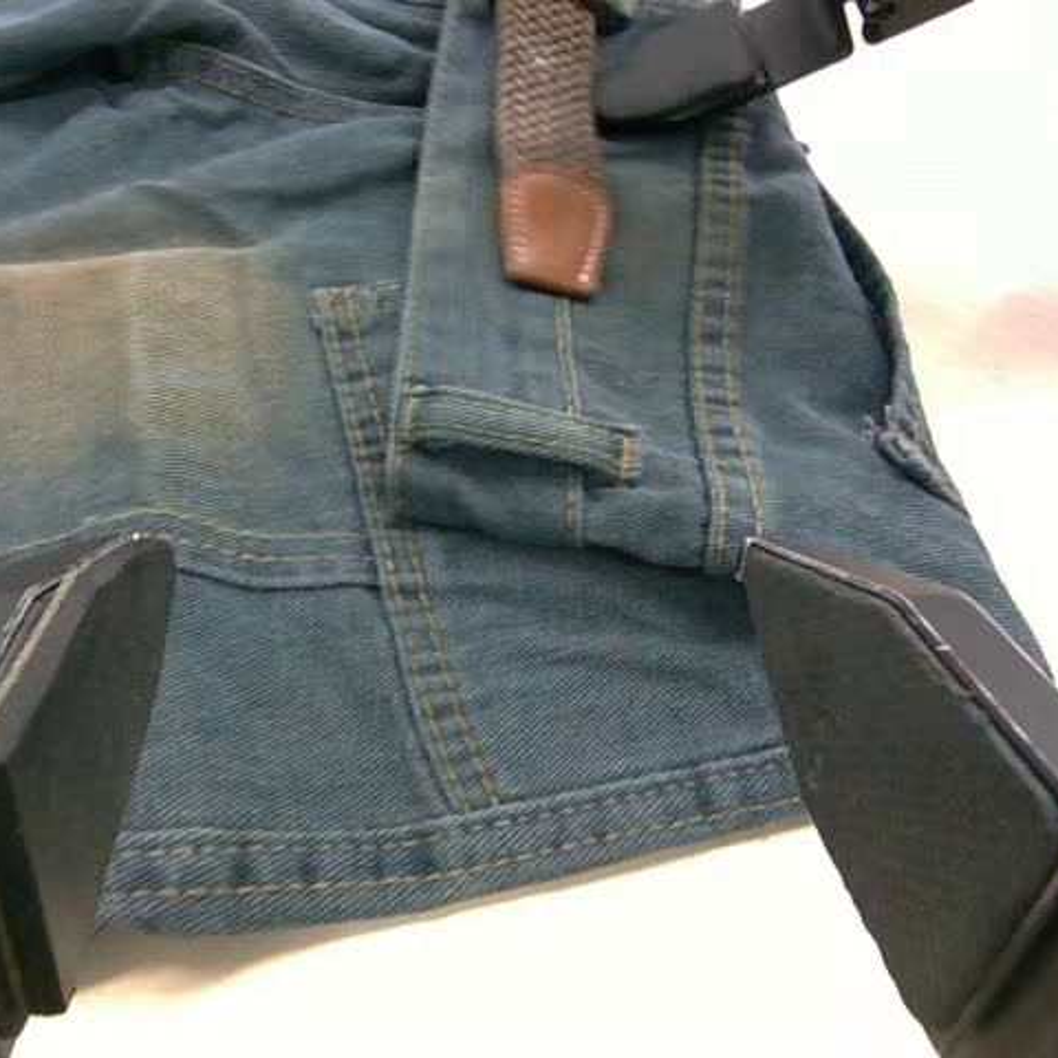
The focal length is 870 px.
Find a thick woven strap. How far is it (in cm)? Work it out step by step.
Position in the image: (556, 210)
Opposite edges: (499, 151), (598, 145)
Size in pixels = √((598 − 499)² + (151 − 145)²) = 99 px
Actual size ≈ 2.9 cm
Distance = focal length × actual size ÷ size in pixels = 870 × 2.9 ÷ 99 = 25.5 cm
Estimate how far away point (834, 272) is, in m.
0.25
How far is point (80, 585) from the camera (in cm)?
7.7
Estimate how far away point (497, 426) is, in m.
0.21
